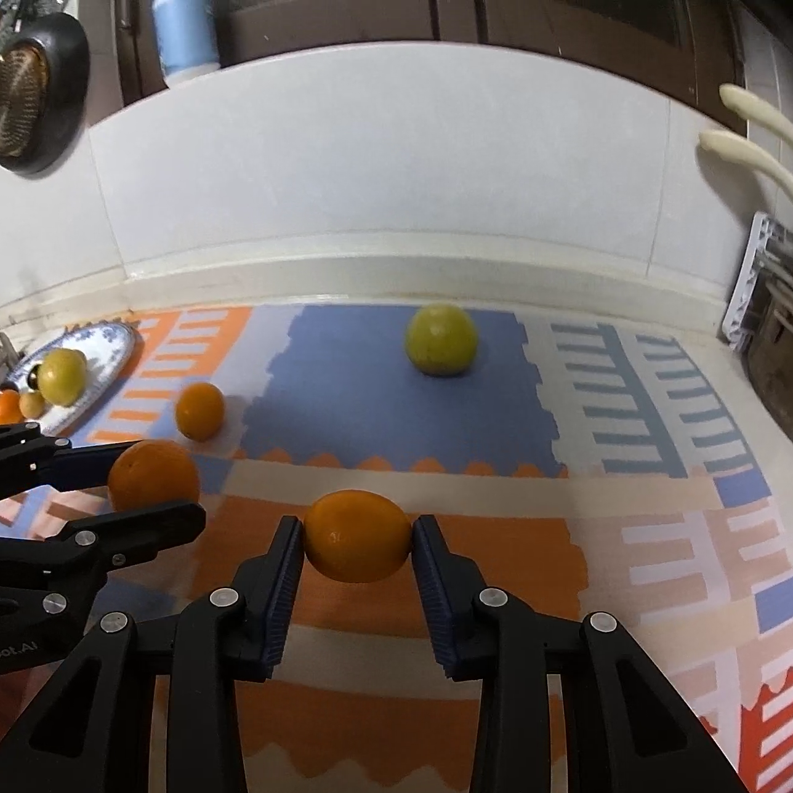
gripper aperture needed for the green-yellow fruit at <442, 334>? About 4.7cm
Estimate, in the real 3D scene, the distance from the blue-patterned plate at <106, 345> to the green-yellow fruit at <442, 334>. About 32.5cm
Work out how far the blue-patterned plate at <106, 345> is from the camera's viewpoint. About 32.3cm
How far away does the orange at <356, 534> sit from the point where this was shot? About 10.7cm
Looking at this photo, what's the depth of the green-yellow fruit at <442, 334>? About 22.7cm
